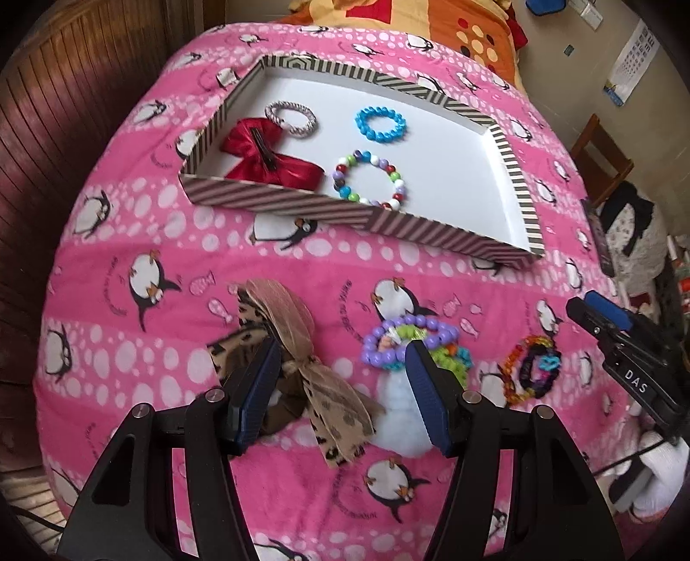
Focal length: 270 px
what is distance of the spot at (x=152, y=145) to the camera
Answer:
The camera is 19.2 cm from the spot at (x=152, y=145).
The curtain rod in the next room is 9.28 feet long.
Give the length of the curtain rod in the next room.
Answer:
9.28 feet
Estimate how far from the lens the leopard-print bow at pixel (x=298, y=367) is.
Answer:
It's about 14.4 cm away.
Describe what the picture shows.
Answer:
Black robot grippers are over a pink penguin-print cloth with a striped box, beaded bracelets and hair bows on it.
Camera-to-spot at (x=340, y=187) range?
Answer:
The camera is 21.3 cm from the spot at (x=340, y=187).
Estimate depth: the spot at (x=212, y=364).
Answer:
The depth is 15.5 cm.
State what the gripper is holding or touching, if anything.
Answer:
The grippers are close to a patterned bow and some beaded bracelets, but it isn't clear that they're holding or touching anything.
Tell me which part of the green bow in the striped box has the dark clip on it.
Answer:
The bow in the striped box is red, not green, and the dark clip is across its middle.
